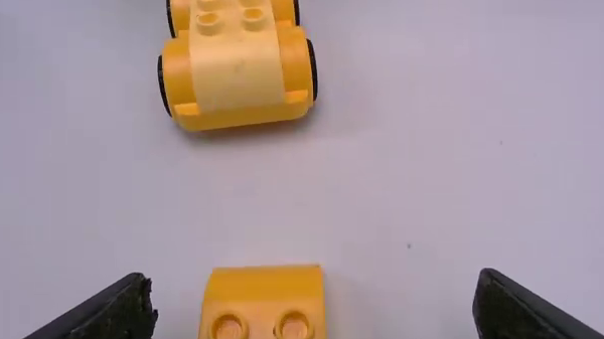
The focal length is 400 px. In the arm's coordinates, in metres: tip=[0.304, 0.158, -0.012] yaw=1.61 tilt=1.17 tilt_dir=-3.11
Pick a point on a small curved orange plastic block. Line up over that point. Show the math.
Small curved orange plastic block: pixel (265, 288)
Where the gripper would land: (312, 302)
Gap right in the image ~ -0.012 m
Gap up in the image ~ 0.003 m
Image right, in the arm's axes = (cos(yaw), sin(yaw)) = (cos(1.61), sin(1.61)) = (-0.039, 0.999)
Image up, in the arm's axes = (-sin(yaw), cos(yaw)) = (-0.999, -0.039)
Move = gap right * image right + gap up * image up = -0.012 * (-0.039, 0.999) + 0.003 * (-0.999, -0.039) = (-0.003, -0.012) m
New position = tip + move = (0.304, 0.158) + (-0.003, -0.012) = (0.301, 0.146) m
Distance to move = sqrt((-0.003)**2 + (-0.012)**2) = 0.012 m
Lined up before the move (within 0.02 m)? 0.012 < 0.02, so yes
